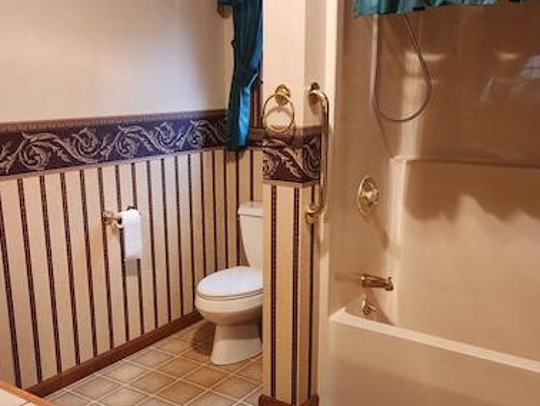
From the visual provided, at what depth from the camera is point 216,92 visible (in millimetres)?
3558

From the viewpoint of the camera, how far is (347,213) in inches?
102

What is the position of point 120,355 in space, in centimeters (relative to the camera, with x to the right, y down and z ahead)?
(-75, 76, 311)

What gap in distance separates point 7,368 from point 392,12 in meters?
2.05

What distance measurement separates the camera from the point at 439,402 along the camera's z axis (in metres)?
2.32

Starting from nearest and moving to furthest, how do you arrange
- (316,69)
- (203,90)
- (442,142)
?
1. (316,69)
2. (442,142)
3. (203,90)

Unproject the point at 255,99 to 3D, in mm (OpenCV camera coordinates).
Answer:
(-84, -568, 3550)

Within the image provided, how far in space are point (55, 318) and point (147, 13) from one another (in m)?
1.48

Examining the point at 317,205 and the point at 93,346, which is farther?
the point at 93,346

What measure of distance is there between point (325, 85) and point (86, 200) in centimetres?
119

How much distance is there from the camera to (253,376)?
2.96 metres

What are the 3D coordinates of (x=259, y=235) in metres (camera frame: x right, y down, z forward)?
(-0.06, 0.17, 3.39)

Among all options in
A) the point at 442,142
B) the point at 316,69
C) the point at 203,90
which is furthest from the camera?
the point at 203,90

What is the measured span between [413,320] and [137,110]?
5.33 feet

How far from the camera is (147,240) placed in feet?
10.6

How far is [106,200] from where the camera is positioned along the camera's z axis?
2946mm

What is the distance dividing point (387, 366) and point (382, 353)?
0.05 metres

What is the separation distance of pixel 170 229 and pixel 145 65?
0.85 meters

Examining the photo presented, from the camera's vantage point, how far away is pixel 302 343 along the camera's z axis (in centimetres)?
253

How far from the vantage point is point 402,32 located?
2735 mm

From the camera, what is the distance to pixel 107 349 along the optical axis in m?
3.05

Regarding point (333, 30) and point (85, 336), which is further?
point (85, 336)

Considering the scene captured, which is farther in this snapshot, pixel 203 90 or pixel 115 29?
pixel 203 90
